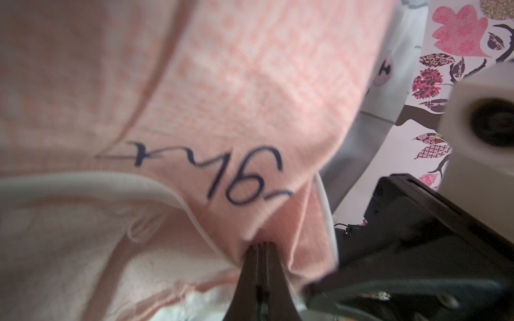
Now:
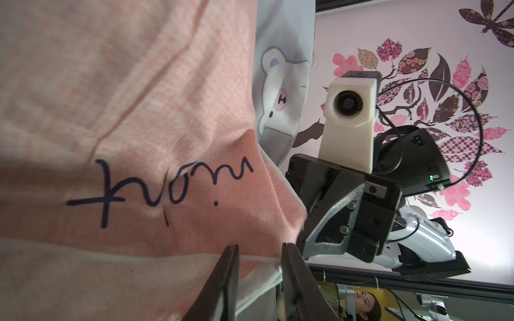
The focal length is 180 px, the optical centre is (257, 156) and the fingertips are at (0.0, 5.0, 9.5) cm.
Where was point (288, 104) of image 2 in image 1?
[393, 76]
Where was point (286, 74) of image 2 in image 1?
[396, 27]
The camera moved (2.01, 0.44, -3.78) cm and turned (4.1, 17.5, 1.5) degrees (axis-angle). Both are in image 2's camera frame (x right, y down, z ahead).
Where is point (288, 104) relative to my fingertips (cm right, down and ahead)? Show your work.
In image 1: (393, 76)
Lens distortion: small
With the camera's turn undone = (393, 76) rotated by (-4.1, -17.5, -1.5) degrees = (317, 99)
Shift in x = 317 - 288 = 29 px
Pixels from centre = 317 - 257 = 60 px
Depth = (focal length · move right - pixels from centre · move ahead) / shift = (180 · 2.01 - 60 · (-3.78)) / 29 = (361.8 - (-226.8)) / 29 = 588.6 / 29 = 20.3 cm
Right of the camera ≈ 3.5 cm
Down from the camera ≈ -5.5 cm
From the fingertips = (right, down, depth) - fingertips = (3.5, -5.5, 20.3) - (0.0, 5.0, 9.5) = (3.5, -10.5, 10.8) cm
Would closing now pinch that exact spot? no
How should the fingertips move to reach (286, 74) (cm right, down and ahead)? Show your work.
In image 1: (396, 27)
Lens distortion: small
With the camera's turn undone = (396, 27) rotated by (-4.1, -17.5, -1.5) degrees = (317, 61)
Shift in x = 317 - 286 = 31 px
Pixels from centre = 317 - 257 = 60 px
Depth = (focal length · move right - pixels from centre · move ahead) / shift = (180 · 2.01 - 60 · (-3.78)) / 31 = (361.8 - (-226.8)) / 31 = 588.6 / 31 = 19.0 cm
Right of the camera ≈ 3.1 cm
Down from the camera ≈ -8.2 cm
From the fingertips = (right, down, depth) - fingertips = (3.1, -8.2, 19.0) - (0.0, 5.0, 9.5) = (3.1, -13.2, 9.5) cm
Would closing now pinch that exact spot? no
